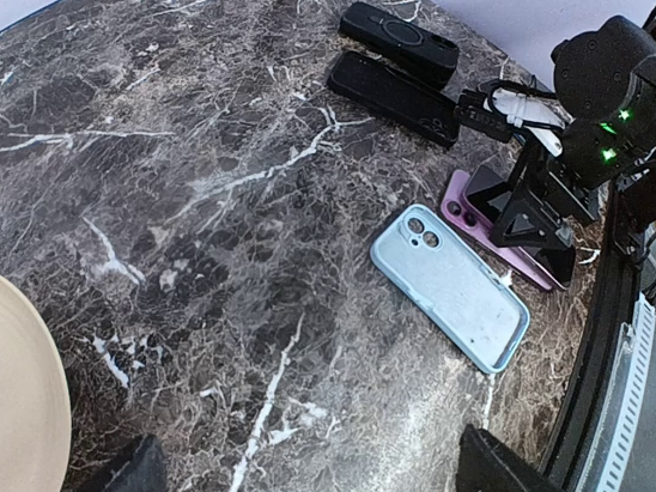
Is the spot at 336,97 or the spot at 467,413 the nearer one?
The spot at 467,413
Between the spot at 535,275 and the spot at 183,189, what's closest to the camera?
The spot at 183,189
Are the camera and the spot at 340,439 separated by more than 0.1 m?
Yes
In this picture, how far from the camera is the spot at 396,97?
0.424 m
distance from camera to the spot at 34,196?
0.261 m
